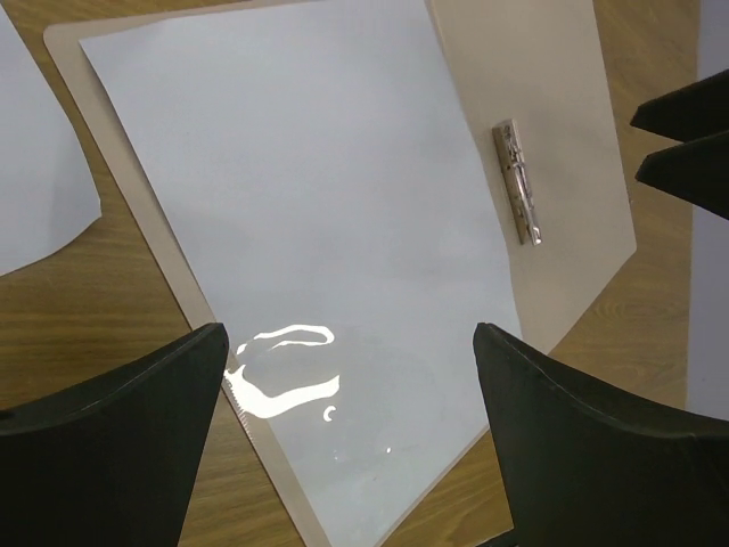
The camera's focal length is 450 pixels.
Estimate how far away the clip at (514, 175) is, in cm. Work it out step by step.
Real size ≈ 9.9 cm
Endpoints: (502, 122), (529, 241)
Size in the image = √((529 − 502)² + (241 − 122)²) = 122 px
Depth = focal length × real size / size in the image = 450 × 9.9 / 122 = 36.5 cm
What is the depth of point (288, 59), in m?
0.229
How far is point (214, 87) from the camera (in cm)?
20.4
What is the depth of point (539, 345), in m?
0.388
